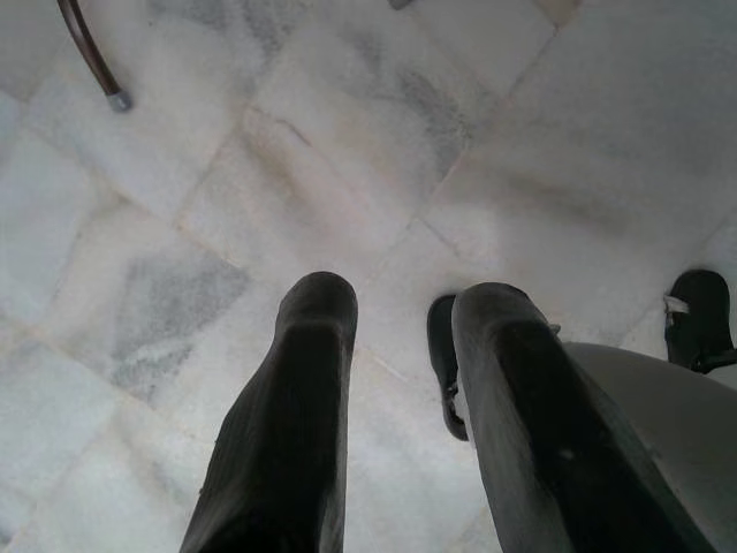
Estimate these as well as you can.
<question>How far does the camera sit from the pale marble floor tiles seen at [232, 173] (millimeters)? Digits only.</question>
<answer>642</answer>
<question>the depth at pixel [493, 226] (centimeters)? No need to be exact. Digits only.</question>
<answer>62</answer>
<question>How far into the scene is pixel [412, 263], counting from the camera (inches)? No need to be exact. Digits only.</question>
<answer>25</answer>
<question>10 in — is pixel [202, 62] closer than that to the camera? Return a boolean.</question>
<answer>False</answer>
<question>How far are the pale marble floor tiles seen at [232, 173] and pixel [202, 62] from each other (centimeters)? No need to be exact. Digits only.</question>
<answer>15</answer>
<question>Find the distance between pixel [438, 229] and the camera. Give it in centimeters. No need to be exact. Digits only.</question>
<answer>62</answer>
